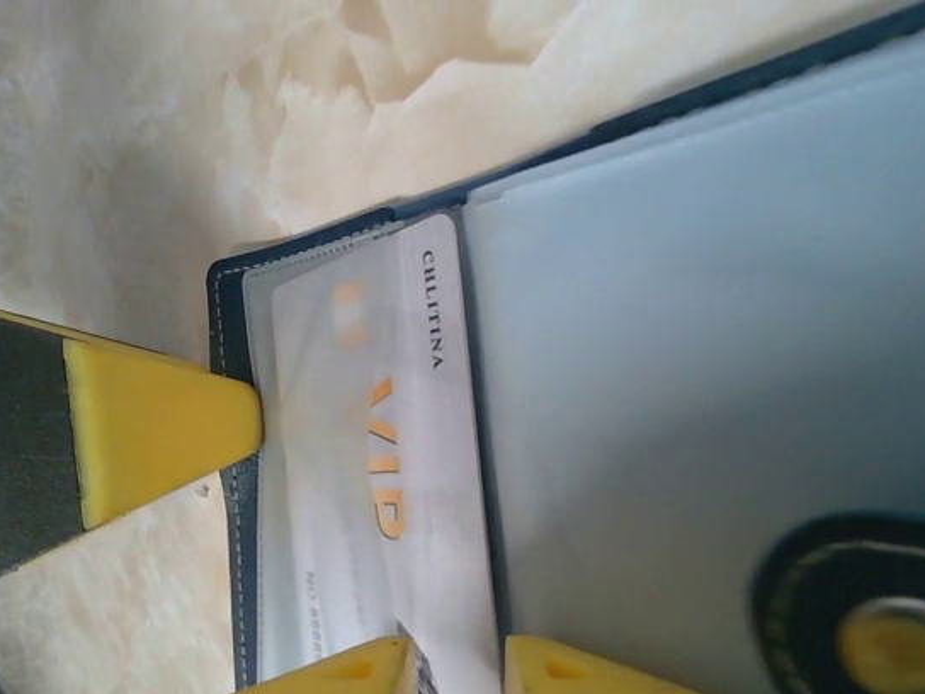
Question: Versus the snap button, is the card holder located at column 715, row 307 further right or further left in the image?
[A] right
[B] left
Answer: B

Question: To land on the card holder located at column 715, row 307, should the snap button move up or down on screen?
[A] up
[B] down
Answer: A

